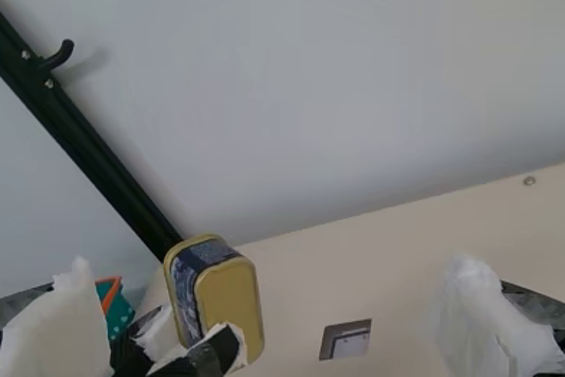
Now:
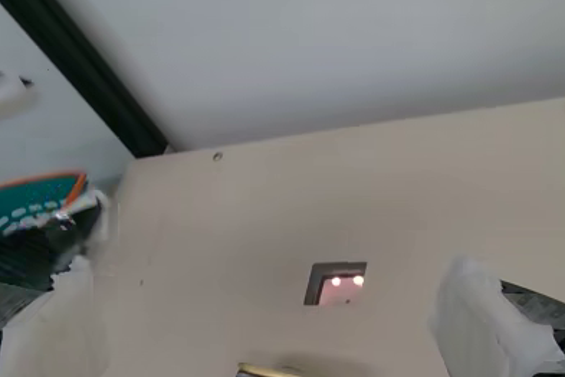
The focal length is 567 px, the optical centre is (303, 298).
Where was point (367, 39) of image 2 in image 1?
[356, 146]
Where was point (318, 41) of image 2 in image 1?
[316, 151]
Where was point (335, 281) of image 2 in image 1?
[345, 340]
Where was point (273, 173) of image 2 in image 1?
[285, 260]
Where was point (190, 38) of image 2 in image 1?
[211, 157]
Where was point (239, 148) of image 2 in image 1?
[254, 245]
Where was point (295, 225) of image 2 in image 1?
[307, 298]
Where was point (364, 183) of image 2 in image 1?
[363, 259]
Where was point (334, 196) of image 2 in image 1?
[338, 272]
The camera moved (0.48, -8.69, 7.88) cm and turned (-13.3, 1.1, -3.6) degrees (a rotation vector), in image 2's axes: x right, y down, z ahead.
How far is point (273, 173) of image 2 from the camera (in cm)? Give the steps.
Same point in image 1: (285, 260)
Lens distortion: small
With the camera's turn undone = (285, 260) rotated by (13.3, -1.1, 3.6) degrees = (280, 122)
Disparity in y = 122 - 173 = -51 px
Pixels from centre = 122 - 298 = -176 px
Depth = (focal length · move down - pixels from centre · move ahead) / disparity = (567 · (-8.69) - (-176) · 7.88) / (-51) = (-4927.23 - (-1386.88)) / (-51) = -3540.35 / (-51) = 69.4 cm
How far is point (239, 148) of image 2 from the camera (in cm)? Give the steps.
Same point in image 1: (254, 245)
Lens distortion: small
With the camera's turn undone = (254, 245) rotated by (13.3, -1.1, 3.6) degrees = (248, 103)
Disparity in y = 103 - 148 = -45 px
Pixels from centre = 103 - 298 = -195 px
Depth = (focal length · move down - pixels from centre · move ahead) / disparity = (567 · (-8.69) - (-195) · 7.88) / (-45) = (-4927.23 - (-1536.6)) / (-45) = -3390.63 / (-45) = 75.3 cm
